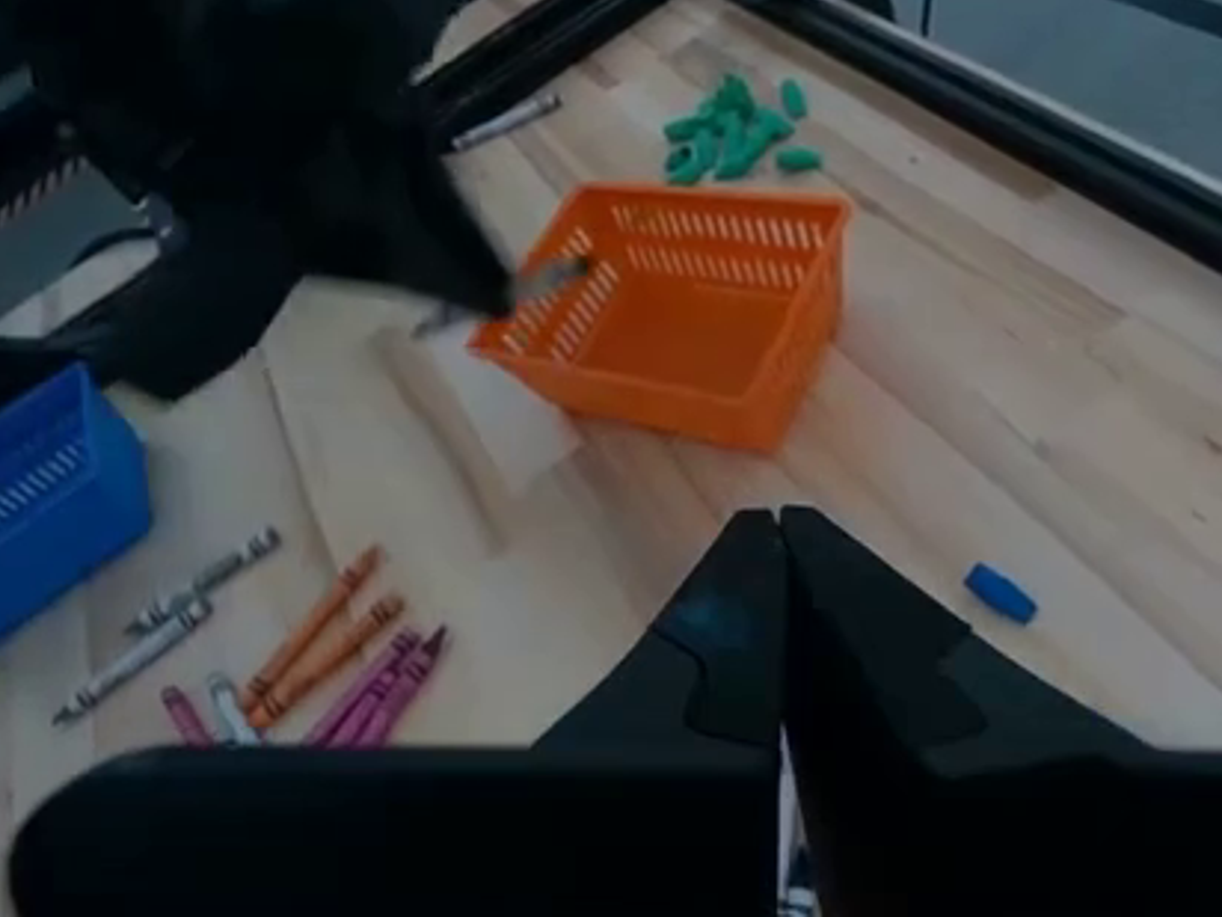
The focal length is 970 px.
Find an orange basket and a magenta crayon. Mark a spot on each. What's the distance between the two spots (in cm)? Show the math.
Orange basket: pixel (674, 348), depth ≈ 47.4 cm
Magenta crayon: pixel (404, 645), depth ≈ 41.8 cm
Gap across the image ≈ 17.5 cm
Depth gap = 47.4 - 41.8 = 5.6 cm
Straight-line distance = sqrt(gap across the image^2 + depth gap^2) = sqrt(17.5^2 + 5.6^2) = 18.4 cm
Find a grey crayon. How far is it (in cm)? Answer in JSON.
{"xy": [265, 544], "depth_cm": 49.4}
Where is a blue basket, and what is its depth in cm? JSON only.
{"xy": [34, 520], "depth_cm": 49.5}
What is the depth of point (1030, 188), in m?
0.46
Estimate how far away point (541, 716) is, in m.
0.38
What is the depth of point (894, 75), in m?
0.53
